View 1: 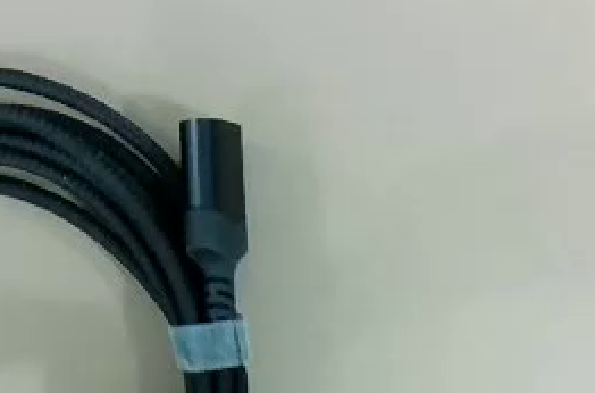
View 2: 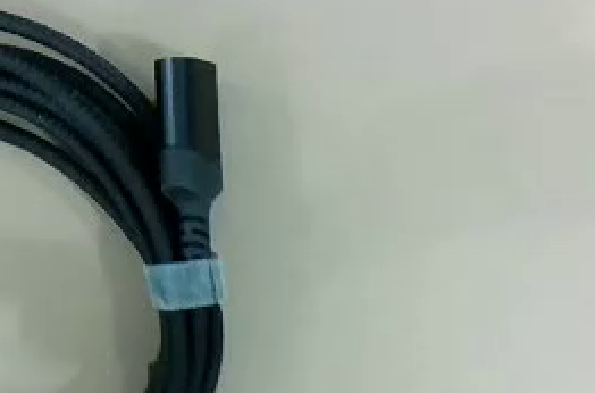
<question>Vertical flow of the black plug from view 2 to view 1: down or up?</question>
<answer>down</answer>
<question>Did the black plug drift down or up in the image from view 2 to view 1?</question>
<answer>down</answer>
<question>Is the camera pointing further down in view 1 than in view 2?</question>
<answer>no</answer>
